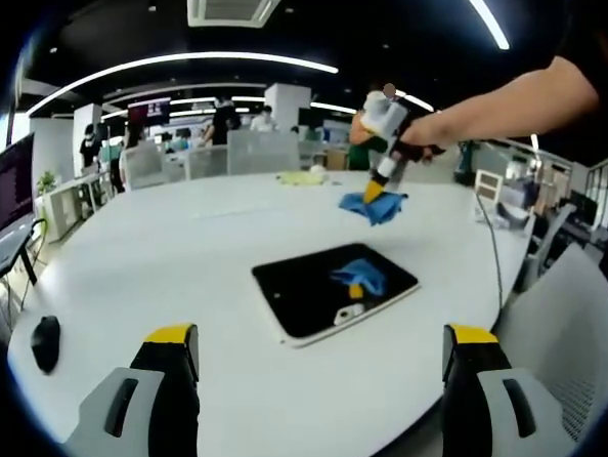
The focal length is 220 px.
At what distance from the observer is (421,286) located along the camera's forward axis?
0.309 m

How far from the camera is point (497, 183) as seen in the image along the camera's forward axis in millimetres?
872

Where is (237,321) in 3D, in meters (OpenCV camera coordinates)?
(-0.081, 0.112, 0.239)

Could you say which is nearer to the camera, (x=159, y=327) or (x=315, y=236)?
(x=159, y=327)

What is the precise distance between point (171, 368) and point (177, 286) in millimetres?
266

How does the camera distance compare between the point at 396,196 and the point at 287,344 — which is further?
the point at 396,196

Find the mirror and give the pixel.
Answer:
(333, 290)

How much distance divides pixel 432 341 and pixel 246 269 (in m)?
0.292

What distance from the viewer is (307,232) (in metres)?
0.485

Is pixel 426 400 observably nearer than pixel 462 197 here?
Yes

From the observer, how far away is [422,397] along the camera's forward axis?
0.140 metres

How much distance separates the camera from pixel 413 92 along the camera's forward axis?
411.5cm

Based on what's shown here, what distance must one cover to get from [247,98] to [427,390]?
21.121ft

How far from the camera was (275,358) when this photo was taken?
195 millimetres

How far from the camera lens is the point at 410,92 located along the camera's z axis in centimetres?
414.9

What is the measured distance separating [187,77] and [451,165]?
5.650 m

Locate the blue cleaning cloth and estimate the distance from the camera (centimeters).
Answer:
(376,206), 37.0 centimeters

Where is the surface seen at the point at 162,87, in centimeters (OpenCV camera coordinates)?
(-355.2, -345.5, 365.2)

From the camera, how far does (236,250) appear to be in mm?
395

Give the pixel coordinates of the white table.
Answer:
(180, 237)
